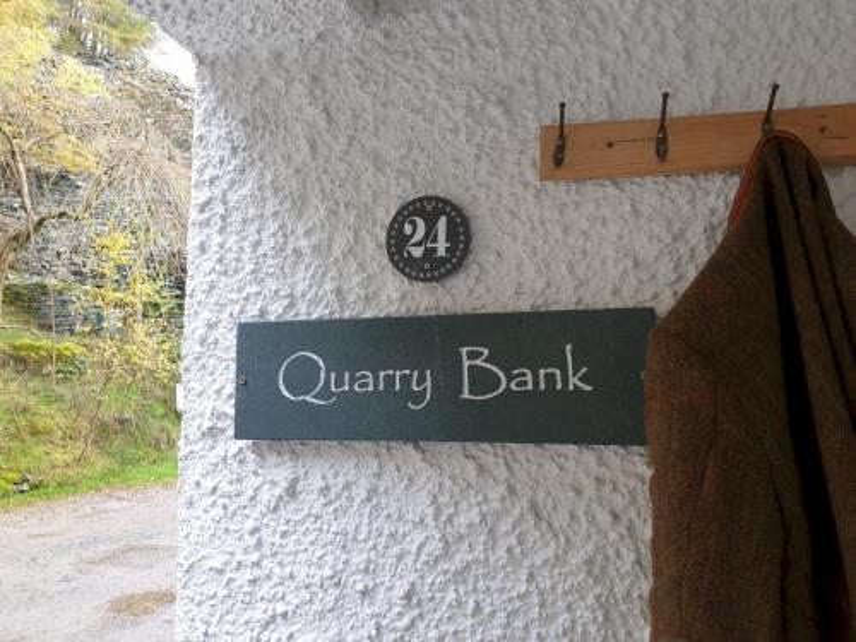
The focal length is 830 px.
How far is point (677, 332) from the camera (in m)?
0.75
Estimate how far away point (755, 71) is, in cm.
95.2
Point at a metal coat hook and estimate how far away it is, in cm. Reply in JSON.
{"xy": [663, 130], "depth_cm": 94.9}
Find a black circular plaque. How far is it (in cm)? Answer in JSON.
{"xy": [428, 238], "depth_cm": 102.0}
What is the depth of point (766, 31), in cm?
95.3
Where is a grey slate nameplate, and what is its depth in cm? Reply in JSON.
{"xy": [447, 377], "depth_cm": 98.1}
